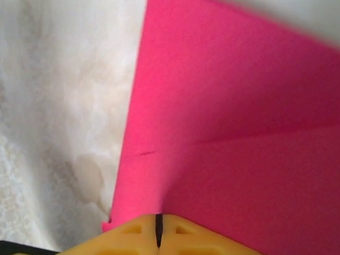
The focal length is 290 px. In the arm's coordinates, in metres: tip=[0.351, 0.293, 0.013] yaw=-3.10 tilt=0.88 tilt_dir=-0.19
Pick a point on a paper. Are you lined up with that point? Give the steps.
Paper: at (256, 124)
Where the gripper would land, going straight down: (167, 226)
Error right in the picture ≈ 0.029 m
Error up in the picture ≈ 0.041 m
Picture right, in the arm's axes = (cos(yaw), sin(yaw)) = (cos(-3.10), sin(-3.10)) = (-0.999, -0.042)
Picture up, in the arm's axes = (-sin(yaw), cos(yaw)) = (0.042, -0.999)
Move = error right * picture right + error up * picture up = 0.029 * (-0.999, -0.042) + 0.041 * (0.042, -0.999) = (-0.027, -0.042) m
Goal = tip + move = (0.351, 0.293) + (-0.027, -0.042) = (0.324, 0.251) m
Length of the move = sqrt((-0.027)^2 + (-0.042)^2) = 0.050 m
Lined up (within 0.02 m)? 0.050 >= 0.02, so no
